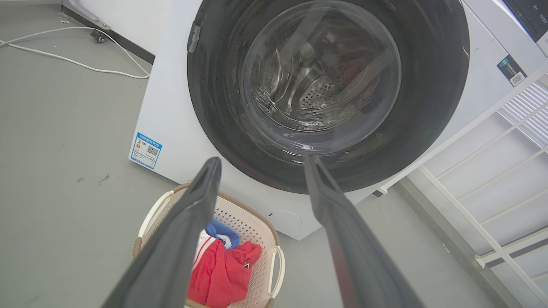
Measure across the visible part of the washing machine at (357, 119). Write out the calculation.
Actual size: about 76.0 cm
Edges: (138, 119), (481, 119)
Size in pixels = 481 - 138 = 343 px
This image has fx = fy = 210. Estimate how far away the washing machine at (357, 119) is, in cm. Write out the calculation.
Depth = focal length * actual size / size in pixels = 210 * 76.0 / 343 = 46.5 cm
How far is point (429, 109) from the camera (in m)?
0.374
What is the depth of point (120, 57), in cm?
93.8
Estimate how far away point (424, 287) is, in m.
0.989
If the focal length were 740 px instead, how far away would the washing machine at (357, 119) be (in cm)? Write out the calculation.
Depth = focal length * actual size / size in pixels = 740 * 76.0 / 343 = 164.0 cm
